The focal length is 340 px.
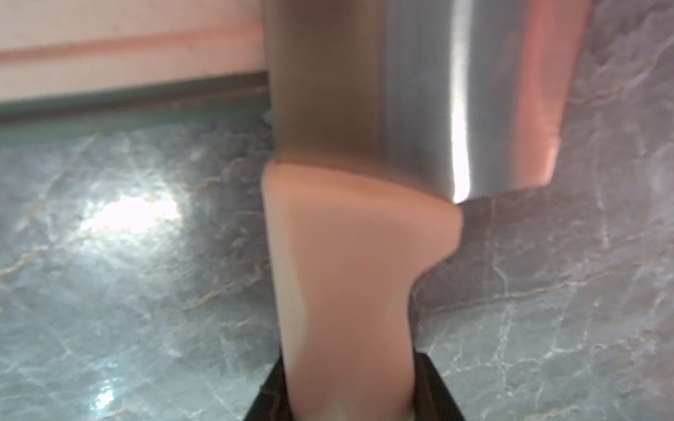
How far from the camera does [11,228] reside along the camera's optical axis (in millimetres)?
68

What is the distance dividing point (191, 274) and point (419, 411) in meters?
0.059

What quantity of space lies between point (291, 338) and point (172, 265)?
3.0 centimetres

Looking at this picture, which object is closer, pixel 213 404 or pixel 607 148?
pixel 607 148

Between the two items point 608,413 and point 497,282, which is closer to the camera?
point 497,282

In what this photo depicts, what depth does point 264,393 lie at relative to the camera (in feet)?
0.268

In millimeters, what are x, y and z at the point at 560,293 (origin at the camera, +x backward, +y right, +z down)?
(-102, 67, 23)

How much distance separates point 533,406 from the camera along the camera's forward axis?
0.134 m

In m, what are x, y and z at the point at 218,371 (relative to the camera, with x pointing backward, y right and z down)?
(-0.098, -0.032, 0.040)

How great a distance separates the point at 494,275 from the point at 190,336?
0.081m

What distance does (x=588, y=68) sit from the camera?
0.217ft

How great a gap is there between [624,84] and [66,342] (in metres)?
0.137

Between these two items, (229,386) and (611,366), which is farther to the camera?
(611,366)

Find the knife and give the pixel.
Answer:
(342, 284)

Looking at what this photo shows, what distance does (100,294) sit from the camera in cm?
7.9

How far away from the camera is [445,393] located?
0.079 m

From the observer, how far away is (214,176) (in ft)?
0.223

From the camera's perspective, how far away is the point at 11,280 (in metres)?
0.074
